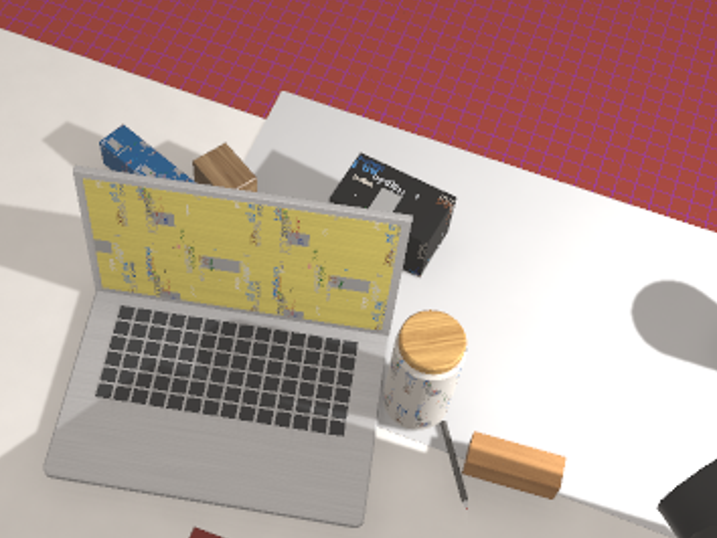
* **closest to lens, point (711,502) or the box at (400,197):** point (711,502)
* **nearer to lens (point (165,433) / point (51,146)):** point (165,433)
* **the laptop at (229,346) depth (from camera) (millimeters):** 1170
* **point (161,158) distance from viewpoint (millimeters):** 1255
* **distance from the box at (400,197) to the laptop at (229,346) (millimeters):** 251
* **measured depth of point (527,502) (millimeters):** 1118
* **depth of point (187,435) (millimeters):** 1114
